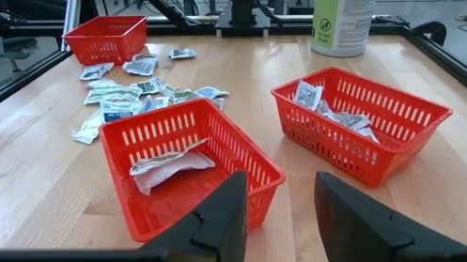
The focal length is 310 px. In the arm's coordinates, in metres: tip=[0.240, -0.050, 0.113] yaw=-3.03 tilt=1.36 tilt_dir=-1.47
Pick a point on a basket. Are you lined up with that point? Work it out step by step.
Basket: at (406, 116)
Going straight down, the gripper lands: below the image
Error right in the image ≈ 0.162 m
Error up in the image ≈ 0.208 m
Image right, in the arm's axes = (cos(yaw), sin(yaw)) = (cos(-3.03), sin(-3.03)) = (-0.994, -0.111)
Image up, in the arm's axes = (-sin(yaw), cos(yaw)) = (0.111, -0.994)
Move = error right × image right + error up × image up = 0.162 × (-0.994, -0.111) + 0.208 × (0.111, -0.994) = (-0.138, -0.225) m
Goal = tip + move = (0.240, -0.050) + (-0.138, -0.225) = (0.102, -0.275) m
Length of the move = √((-0.138)² + (-0.225)²) = 0.264 m
Lined up (within 0.02 m)? 0.264 ≥ 0.02, so no
